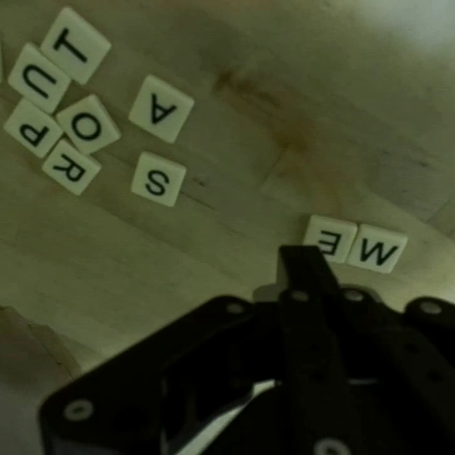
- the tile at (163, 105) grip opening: 19 mm
